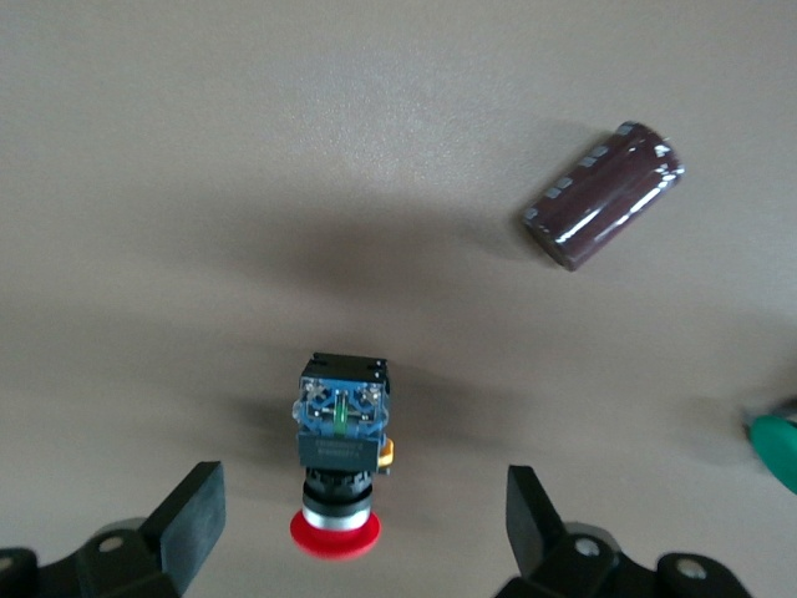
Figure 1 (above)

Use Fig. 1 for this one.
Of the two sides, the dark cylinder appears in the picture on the right.
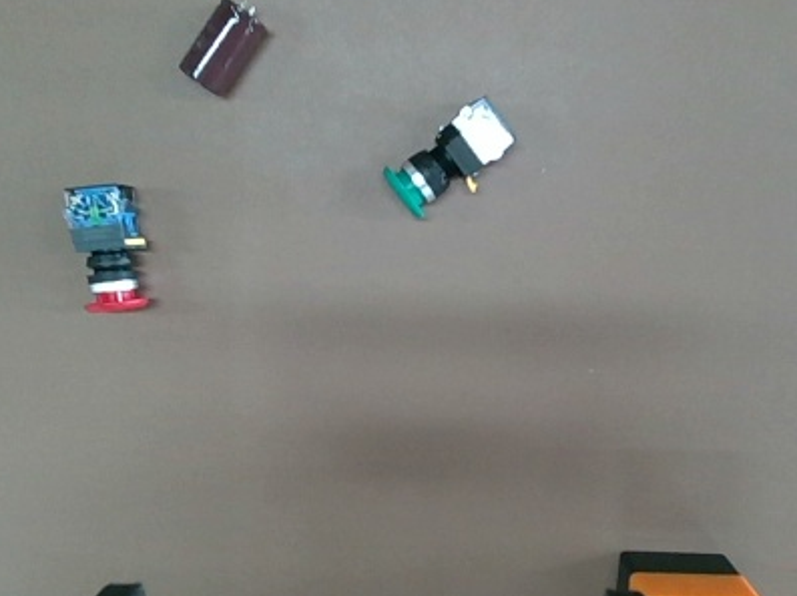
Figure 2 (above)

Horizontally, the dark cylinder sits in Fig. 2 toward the left.
